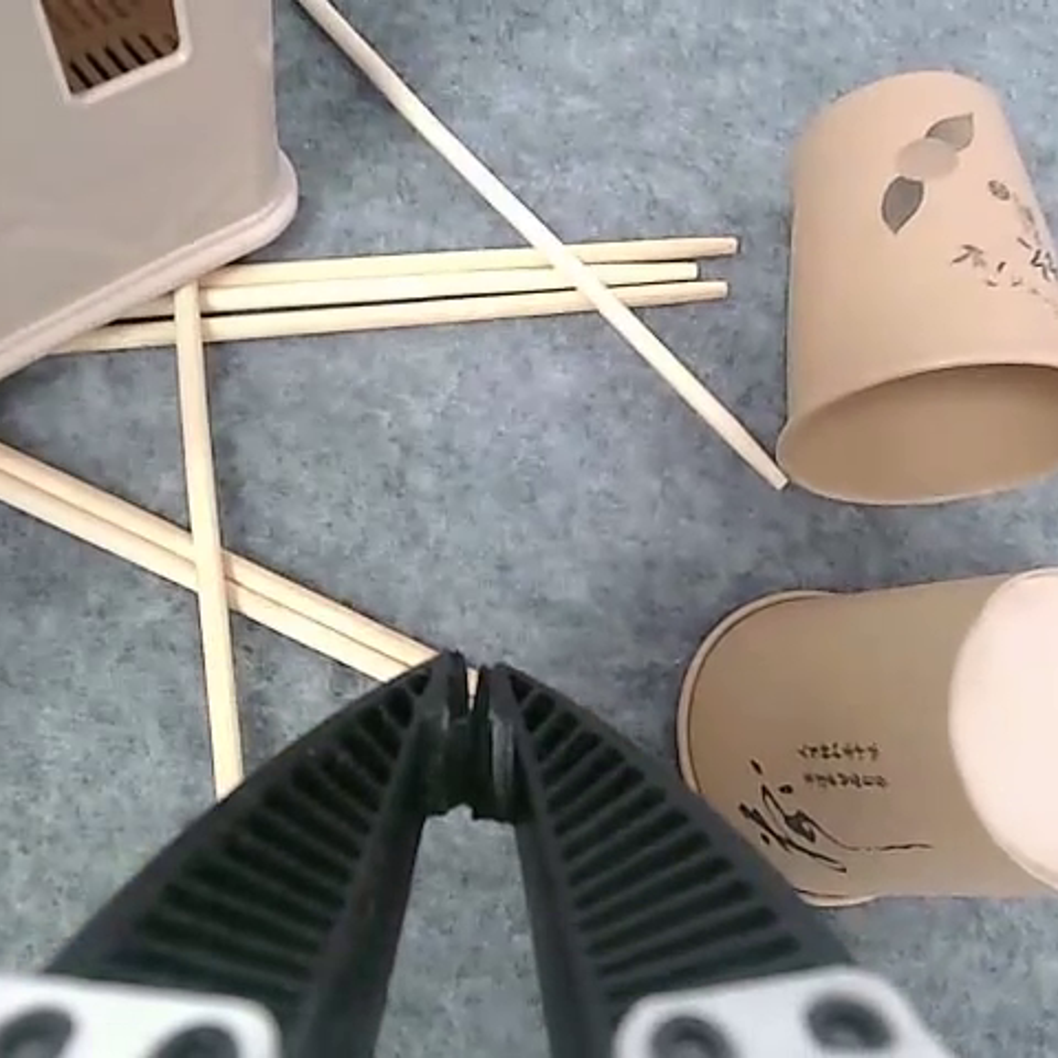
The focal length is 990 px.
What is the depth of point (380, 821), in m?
0.10
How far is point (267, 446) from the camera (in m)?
0.23
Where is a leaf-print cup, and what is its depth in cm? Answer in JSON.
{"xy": [909, 342], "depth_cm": 20.4}
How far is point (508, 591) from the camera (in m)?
0.23
